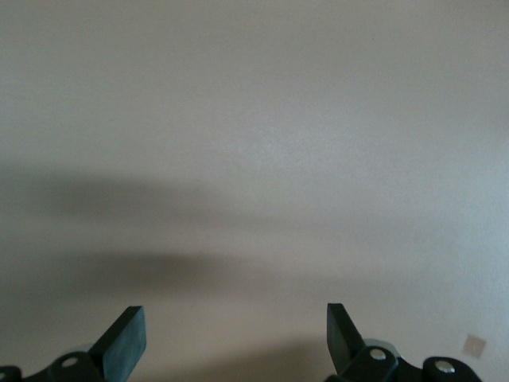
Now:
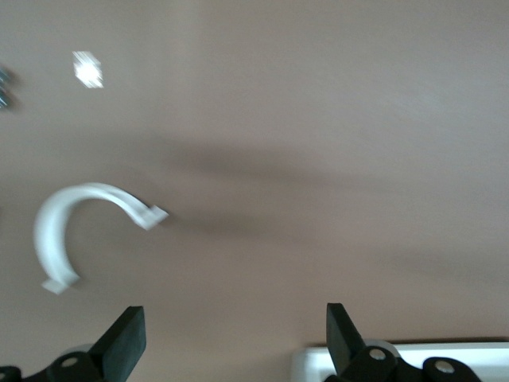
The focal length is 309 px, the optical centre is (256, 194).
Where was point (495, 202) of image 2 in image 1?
[349, 269]
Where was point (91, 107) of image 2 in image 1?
out of view
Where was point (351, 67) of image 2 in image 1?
[184, 109]
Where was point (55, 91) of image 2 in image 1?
out of view
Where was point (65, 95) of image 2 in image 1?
out of view
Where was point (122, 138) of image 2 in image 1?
out of view
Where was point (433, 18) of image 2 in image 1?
[274, 66]
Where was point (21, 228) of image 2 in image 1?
out of view
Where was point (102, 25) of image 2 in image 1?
out of view
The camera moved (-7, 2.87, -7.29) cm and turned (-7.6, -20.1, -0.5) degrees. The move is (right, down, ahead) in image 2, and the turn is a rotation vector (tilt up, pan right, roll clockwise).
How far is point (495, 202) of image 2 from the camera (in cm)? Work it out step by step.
Match in image 1: (349, 269)
Lens distortion: small
Without the rotation = (349, 269) rotated by (7.6, 20.1, 0.5) degrees = (482, 238)
Shift in y = 238 − 202 = 36 px
Pixels from centre = 238 − 194 = 44 px
Depth = (focal length × move down − pixels from centre × move ahead) ÷ shift = (309 × 2.87 − 44 × (-7.29)) ÷ 36 = (886.83 − (-320.76)) ÷ 36 = 1207.59 ÷ 36 = 33.5 cm
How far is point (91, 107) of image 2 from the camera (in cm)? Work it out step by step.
Match in image 1: out of view, so can't triangulate
Estimated depth ≈ 37.4 cm
